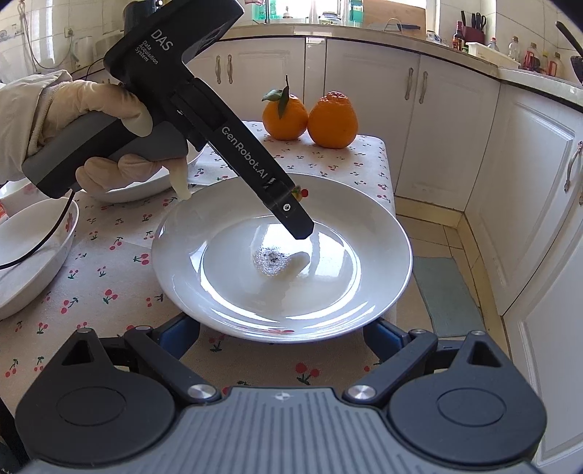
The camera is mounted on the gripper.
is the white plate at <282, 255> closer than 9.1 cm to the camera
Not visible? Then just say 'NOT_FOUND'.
Nope.

